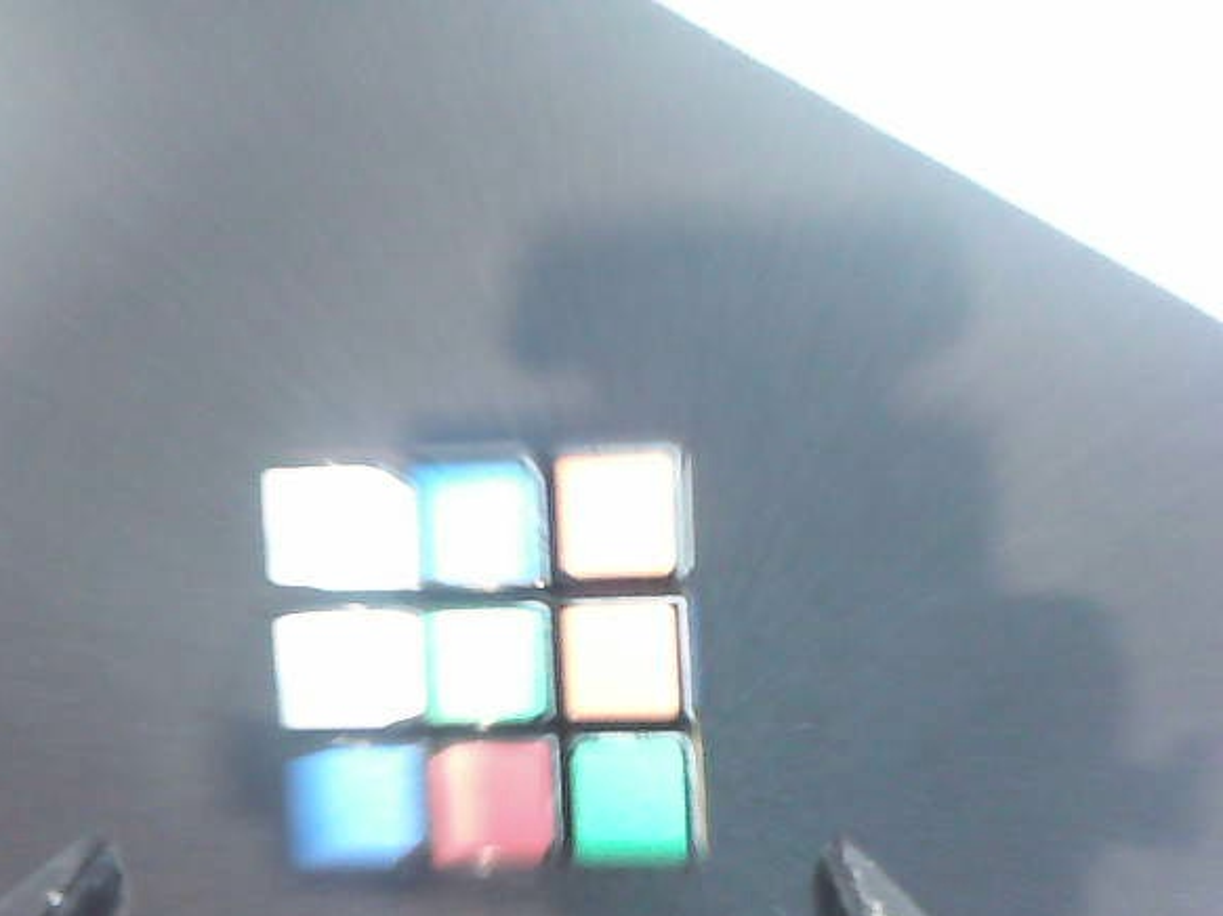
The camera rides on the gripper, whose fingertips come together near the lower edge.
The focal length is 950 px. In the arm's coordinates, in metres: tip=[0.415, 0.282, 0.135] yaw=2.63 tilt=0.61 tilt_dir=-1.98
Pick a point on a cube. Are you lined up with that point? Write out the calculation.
Cube: pixel (484, 658)
Where the gripper would land if lowered straight down: (526, 775)
Error right in the image ≈ -0.006 m
Error up in the image ≈ 0.017 m
Image right, in the arm's axes = (cos(yaw), sin(yaw)) = (cos(2.63), sin(2.63)) = (-0.872, 0.490)
Image up, in the arm's axes = (-sin(yaw), cos(yaw)) = (-0.490, -0.872)
Move = error right × image right + error up × image up = -0.006 × (-0.872, 0.490) + 0.017 × (-0.490, -0.872) = (-0.003, -0.018) m
New position = tip + move = (0.415, 0.282) + (-0.003, -0.018) = (0.412, 0.264) m
Distance to move = √((-0.003)² + (-0.018)²) = 0.018 m
Lined up (within 0.02 m)? 0.018 < 0.02, so yes
